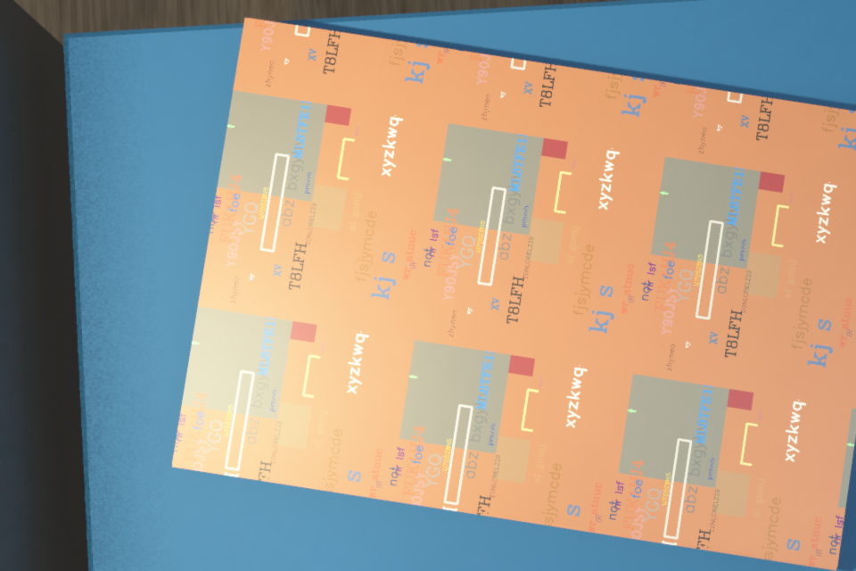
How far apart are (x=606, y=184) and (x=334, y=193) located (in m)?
0.089

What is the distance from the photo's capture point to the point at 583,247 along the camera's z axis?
1.752 feet

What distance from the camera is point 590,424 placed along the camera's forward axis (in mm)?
531

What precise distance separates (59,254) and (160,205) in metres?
0.062

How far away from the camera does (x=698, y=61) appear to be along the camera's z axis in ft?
1.806

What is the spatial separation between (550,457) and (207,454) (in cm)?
11.1

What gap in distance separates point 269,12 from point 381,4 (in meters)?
0.089

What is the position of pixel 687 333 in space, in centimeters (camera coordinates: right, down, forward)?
(8.4, 1.6, 53.2)

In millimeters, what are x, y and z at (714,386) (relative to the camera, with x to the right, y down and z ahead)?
(93, 33, 531)

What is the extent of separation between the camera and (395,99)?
0.537 m

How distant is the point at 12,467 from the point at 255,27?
162 mm

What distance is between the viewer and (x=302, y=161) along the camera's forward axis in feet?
1.758

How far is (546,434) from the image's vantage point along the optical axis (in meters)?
0.531

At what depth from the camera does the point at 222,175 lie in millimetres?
535

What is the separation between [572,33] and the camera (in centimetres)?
55.1

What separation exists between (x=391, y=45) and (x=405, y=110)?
0.022 meters

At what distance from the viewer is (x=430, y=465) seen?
1.739ft

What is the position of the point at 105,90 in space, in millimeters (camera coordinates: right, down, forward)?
(-109, -66, 550)
